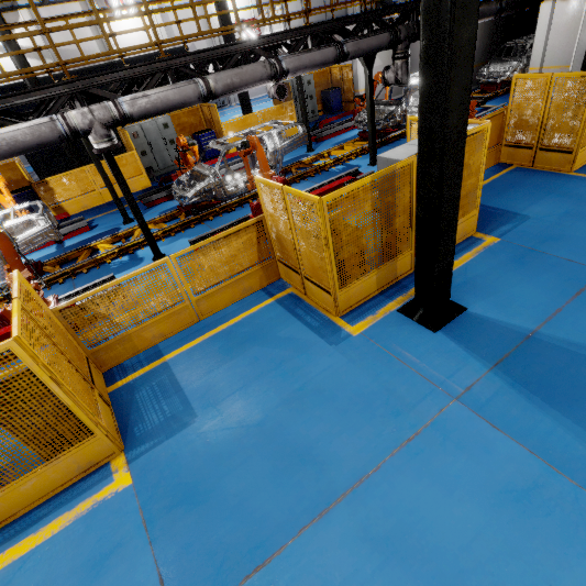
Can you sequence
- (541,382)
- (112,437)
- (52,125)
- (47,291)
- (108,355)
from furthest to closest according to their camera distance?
(47,291) → (52,125) → (108,355) → (112,437) → (541,382)

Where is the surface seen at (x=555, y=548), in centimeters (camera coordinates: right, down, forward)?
(249, 242, 310)

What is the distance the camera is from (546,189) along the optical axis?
8.77m

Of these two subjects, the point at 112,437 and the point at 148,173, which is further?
the point at 148,173

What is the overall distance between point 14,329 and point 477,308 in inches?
254

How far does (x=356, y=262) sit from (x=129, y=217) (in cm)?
966

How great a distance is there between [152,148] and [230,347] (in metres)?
13.8

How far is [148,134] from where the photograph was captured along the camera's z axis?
53.9ft

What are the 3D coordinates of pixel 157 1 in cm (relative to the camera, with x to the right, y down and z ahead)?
(-393, -846, 1100)

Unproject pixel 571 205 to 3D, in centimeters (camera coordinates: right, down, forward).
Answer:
(638, -199, 797)

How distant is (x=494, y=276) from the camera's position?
21.2 ft

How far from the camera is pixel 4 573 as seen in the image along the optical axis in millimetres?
3966

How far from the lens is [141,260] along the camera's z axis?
10085 millimetres

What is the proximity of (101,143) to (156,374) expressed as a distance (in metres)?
5.06

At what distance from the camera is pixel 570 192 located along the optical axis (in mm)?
8412

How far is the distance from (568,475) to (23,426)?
614 cm

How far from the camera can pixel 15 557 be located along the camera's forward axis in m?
4.08

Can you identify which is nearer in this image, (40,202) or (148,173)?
(40,202)

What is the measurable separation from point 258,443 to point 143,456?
1659 mm

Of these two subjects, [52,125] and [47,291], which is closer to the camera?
[52,125]

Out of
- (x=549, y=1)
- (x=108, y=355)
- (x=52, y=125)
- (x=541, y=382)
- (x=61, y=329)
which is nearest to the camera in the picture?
(x=541, y=382)

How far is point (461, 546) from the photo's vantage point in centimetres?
326

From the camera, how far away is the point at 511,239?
7342 millimetres
